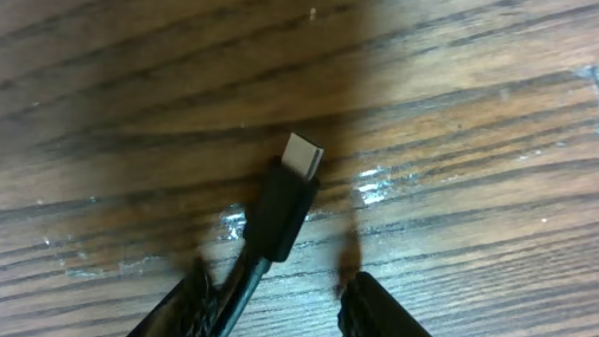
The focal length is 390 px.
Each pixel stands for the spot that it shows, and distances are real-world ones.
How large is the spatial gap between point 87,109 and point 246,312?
2.55 inches

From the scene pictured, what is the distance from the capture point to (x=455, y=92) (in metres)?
0.082

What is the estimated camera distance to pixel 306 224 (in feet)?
0.306

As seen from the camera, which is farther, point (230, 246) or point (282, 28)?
point (230, 246)

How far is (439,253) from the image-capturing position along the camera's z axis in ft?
0.329

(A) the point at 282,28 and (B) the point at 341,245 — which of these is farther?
(B) the point at 341,245

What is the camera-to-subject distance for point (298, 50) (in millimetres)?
75

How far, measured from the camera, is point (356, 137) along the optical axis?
85mm

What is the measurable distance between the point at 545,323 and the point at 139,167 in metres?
0.120

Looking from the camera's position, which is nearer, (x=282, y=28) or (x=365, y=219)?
(x=282, y=28)

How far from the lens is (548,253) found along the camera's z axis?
0.103 metres

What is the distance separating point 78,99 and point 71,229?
0.106 feet

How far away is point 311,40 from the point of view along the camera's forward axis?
2.94 inches

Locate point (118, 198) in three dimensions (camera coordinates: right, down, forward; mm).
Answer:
(-41, 7, 87)

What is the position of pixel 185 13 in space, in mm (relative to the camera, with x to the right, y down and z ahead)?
(-22, -29, 71)

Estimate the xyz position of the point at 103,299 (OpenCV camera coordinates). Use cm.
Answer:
(-5.1, 3.4, 9.9)

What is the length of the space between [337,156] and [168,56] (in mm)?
41

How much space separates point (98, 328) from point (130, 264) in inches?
0.95

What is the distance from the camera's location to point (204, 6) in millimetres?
70

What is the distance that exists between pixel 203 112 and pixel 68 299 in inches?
2.48

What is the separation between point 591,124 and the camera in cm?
8.8
